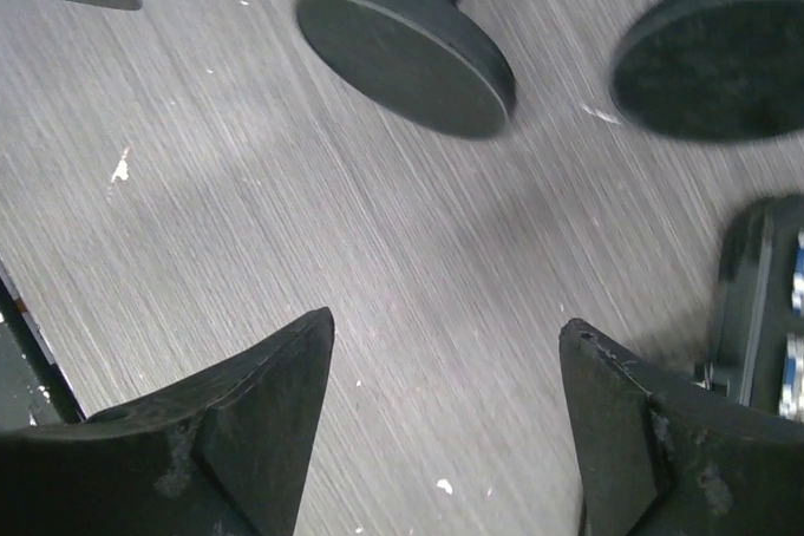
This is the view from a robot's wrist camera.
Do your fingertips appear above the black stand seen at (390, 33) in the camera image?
no
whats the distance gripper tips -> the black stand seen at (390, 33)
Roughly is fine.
approximately 13 cm
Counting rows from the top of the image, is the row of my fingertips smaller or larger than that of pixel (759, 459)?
smaller
